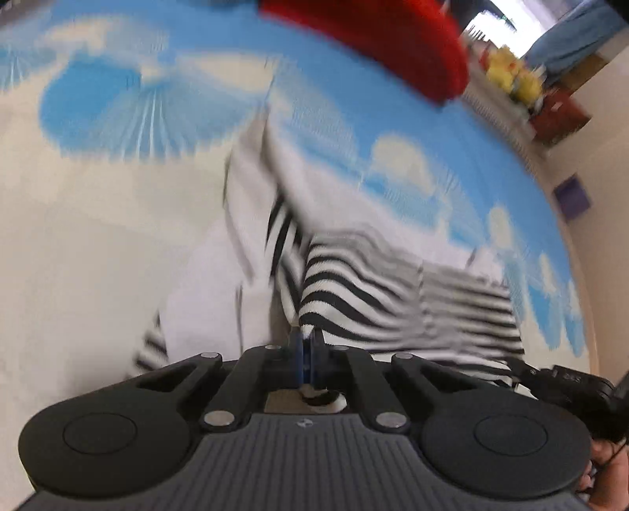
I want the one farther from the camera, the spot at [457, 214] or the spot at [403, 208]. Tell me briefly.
The spot at [457, 214] is further.
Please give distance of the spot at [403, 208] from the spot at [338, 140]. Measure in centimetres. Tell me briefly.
Approximately 11.3 centimeters.
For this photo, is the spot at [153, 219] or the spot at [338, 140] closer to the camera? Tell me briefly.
I'd say the spot at [153, 219].
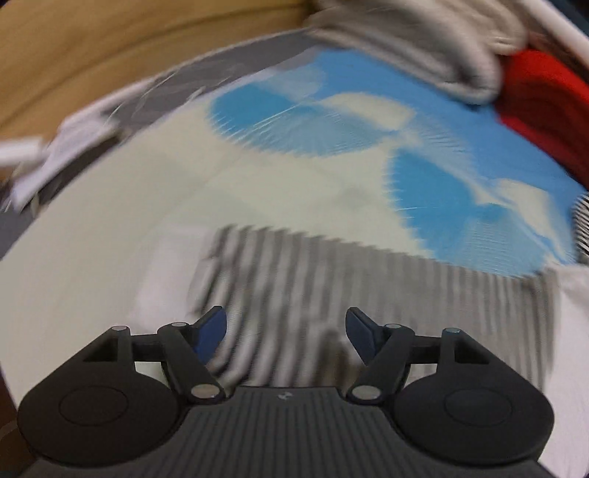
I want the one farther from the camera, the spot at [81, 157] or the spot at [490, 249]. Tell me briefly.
The spot at [81, 157] is further.
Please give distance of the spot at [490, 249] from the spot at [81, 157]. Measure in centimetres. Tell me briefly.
Approximately 59.0 centimeters.
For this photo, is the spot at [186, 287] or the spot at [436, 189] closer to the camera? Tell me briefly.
I'd say the spot at [186, 287].
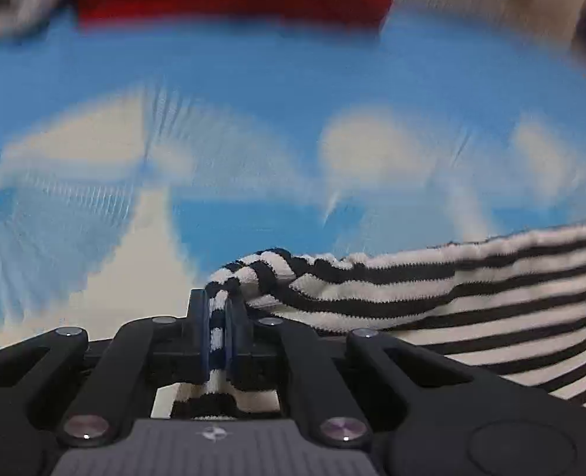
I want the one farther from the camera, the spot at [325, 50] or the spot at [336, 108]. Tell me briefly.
The spot at [325, 50] is further.
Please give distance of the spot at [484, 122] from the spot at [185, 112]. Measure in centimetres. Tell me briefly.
Approximately 38.4 centimeters.
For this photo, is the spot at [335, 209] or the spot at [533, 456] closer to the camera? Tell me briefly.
I'd say the spot at [533, 456].
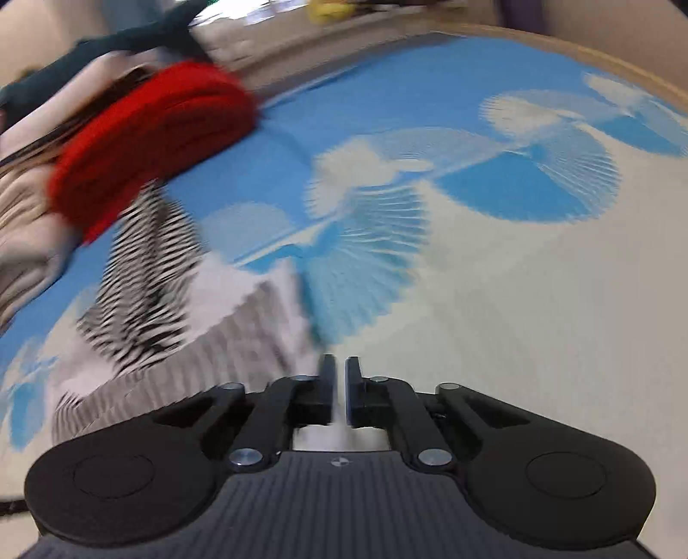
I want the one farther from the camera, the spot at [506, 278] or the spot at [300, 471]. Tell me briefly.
The spot at [506, 278] is further.
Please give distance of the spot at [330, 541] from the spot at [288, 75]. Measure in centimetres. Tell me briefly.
Approximately 125.2 centimeters.
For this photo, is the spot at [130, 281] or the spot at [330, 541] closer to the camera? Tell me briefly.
I'd say the spot at [330, 541].
